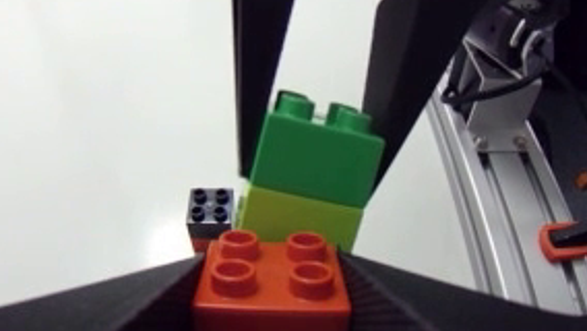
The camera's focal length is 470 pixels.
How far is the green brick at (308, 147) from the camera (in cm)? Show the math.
Real span ≈ 3.0 cm
Opposite edges: (260, 135), (377, 164)
Span in pixels = sqrt((377 - 260)^2 + (164 - 135)^2) = 121 px
Distance from the camera = focal length * real span / span in pixels = 470 * 3.0 / 121 = 11.7 cm
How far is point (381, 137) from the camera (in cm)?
12.6
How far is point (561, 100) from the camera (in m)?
1.52
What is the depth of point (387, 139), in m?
0.13
